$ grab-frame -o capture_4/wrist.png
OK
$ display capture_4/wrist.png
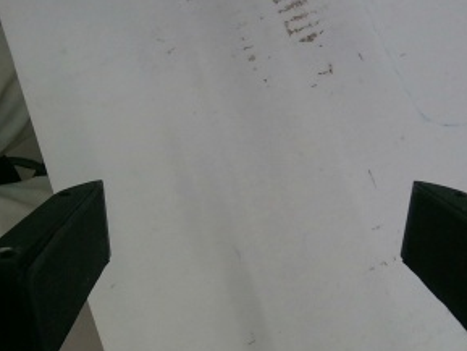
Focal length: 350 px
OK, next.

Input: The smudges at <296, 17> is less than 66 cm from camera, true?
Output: Yes
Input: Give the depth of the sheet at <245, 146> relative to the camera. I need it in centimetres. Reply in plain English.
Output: That's 28.3 cm.
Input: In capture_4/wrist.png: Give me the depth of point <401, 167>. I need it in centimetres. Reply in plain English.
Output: 29.2 cm from the camera.
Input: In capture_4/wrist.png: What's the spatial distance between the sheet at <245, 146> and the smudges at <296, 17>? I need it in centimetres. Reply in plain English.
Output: Roughly 12.7 cm in a straight line.
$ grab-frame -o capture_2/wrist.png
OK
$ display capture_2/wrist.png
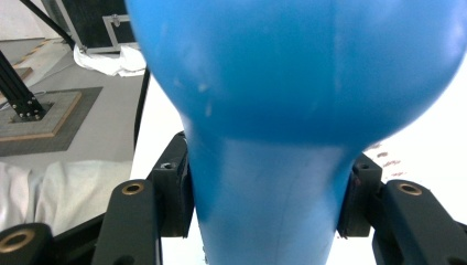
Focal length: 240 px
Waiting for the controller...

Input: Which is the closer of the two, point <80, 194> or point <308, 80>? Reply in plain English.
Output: Closer: point <308, 80>
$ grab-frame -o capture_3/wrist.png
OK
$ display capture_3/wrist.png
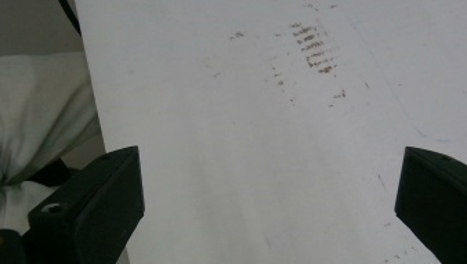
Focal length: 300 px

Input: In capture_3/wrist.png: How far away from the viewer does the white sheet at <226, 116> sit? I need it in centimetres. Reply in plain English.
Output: Roughly 29.9 cm from the viewpoint.
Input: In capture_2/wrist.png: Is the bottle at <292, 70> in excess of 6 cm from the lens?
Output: No
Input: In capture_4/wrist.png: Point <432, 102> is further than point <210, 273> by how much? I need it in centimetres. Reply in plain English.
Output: That's about 4.5 cm.
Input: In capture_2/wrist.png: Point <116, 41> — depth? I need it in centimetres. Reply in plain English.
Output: It's 175.6 cm away.
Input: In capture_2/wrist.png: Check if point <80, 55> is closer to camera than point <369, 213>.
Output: No
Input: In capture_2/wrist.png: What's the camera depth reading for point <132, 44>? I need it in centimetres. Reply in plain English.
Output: Approximately 176.9 cm.
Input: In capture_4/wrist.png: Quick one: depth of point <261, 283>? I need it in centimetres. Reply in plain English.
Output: Somewhere near 26.3 cm.
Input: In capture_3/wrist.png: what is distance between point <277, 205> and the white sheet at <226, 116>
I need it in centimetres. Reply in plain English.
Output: My estimate is 9.9 cm.
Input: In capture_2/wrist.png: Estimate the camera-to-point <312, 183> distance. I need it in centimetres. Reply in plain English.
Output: Around 5.9 cm.
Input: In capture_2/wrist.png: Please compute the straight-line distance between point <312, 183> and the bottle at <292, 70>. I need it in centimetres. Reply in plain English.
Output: Somewhere around 3.1 cm.
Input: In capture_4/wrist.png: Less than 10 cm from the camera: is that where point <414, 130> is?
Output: No
